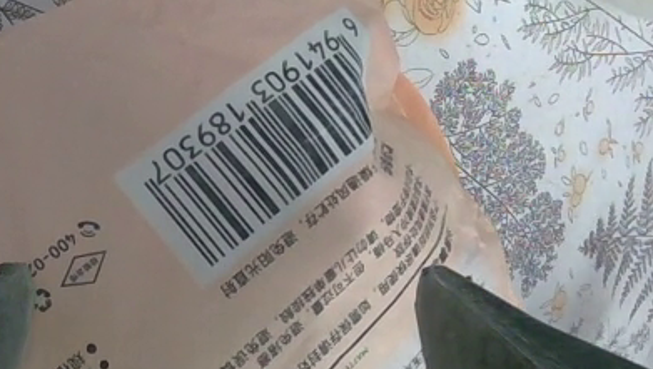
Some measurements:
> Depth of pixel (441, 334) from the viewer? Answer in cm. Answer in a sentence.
As far as I can tell, pixel (441, 334) is 13.7 centimetres from the camera.
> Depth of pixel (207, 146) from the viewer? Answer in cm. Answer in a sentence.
As far as I can tell, pixel (207, 146) is 16.8 centimetres from the camera.
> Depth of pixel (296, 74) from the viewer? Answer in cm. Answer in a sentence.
As far as I can tell, pixel (296, 74) is 18.0 centimetres from the camera.
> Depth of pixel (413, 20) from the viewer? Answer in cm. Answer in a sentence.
As far as I can tell, pixel (413, 20) is 27.1 centimetres from the camera.
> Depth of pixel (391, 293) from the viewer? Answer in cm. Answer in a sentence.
As far as I can tell, pixel (391, 293) is 18.6 centimetres from the camera.
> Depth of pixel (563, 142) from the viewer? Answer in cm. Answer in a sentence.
As far as I can tell, pixel (563, 142) is 35.1 centimetres from the camera.
